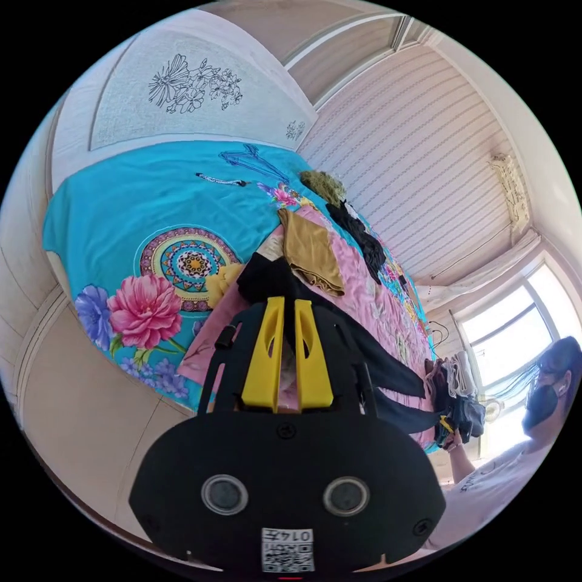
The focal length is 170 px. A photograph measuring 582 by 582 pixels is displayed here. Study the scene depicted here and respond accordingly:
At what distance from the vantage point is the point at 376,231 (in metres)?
2.17

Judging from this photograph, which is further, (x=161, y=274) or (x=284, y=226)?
(x=284, y=226)

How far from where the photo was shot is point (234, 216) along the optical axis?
0.49 meters

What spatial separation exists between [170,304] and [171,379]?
0.14 metres

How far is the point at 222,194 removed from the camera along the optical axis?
50.4 centimetres

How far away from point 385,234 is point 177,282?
2589mm

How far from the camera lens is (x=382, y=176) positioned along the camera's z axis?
5.422ft

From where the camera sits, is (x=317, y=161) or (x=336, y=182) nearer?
(x=336, y=182)

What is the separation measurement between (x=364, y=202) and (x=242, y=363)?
2.49 metres

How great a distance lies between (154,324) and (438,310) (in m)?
3.40

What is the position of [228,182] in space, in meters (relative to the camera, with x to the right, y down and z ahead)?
(-0.256, -0.457, 0.559)

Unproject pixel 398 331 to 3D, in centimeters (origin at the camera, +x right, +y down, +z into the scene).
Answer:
(66.0, 21.0, 93.4)

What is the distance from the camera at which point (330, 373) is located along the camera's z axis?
0.07m

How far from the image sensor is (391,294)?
1.16m

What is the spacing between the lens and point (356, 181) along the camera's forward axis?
1805 millimetres

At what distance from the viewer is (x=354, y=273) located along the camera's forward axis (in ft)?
2.69

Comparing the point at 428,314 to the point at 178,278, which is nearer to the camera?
the point at 178,278

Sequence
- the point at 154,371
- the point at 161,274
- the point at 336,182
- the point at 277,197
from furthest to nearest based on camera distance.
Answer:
the point at 336,182, the point at 277,197, the point at 161,274, the point at 154,371

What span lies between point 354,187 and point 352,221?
3.516 ft

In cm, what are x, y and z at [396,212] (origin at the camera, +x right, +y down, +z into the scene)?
(140.3, -115.0, 190.0)

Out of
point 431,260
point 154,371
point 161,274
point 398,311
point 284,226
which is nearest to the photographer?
point 154,371

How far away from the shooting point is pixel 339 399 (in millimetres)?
61

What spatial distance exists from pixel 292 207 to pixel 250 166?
0.35 meters
